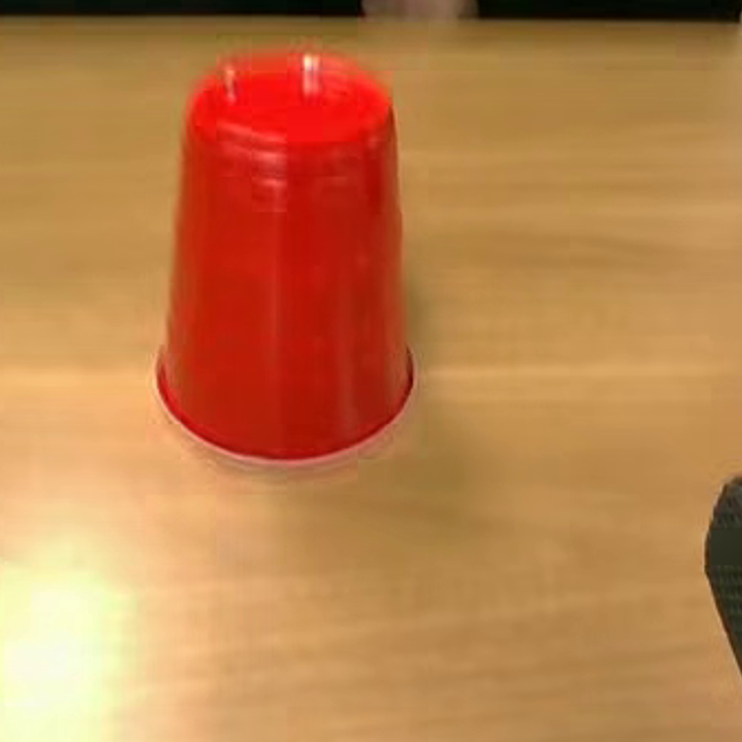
Q: The cup near [283, 367] — how wide is it in reality? Report lengths in mm. Answer in a sentence.
A: Measured across, the cup near [283, 367] comes to 70 millimeters.
Q: How long is the cup near [283, 367] at its longest point? Report lengths in mm. Answer in a sentence.
A: Physically, the cup near [283, 367] is about 131 millimeters in length.
Q: Can you tell how far the cup near [283, 367] is from the camera? Report lengths in mm. Answer in a sentence.
A: The cup near [283, 367] appears at a camera distance of 266 millimeters.
